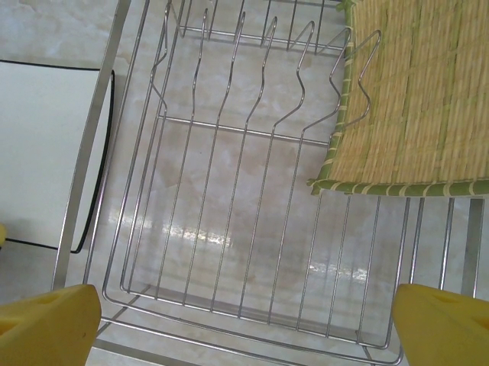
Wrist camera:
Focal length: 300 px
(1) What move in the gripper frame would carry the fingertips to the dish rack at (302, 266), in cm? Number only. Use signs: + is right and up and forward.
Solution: (+6.4, -15.1, +19.0)
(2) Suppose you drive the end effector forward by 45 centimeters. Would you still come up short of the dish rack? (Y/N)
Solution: N
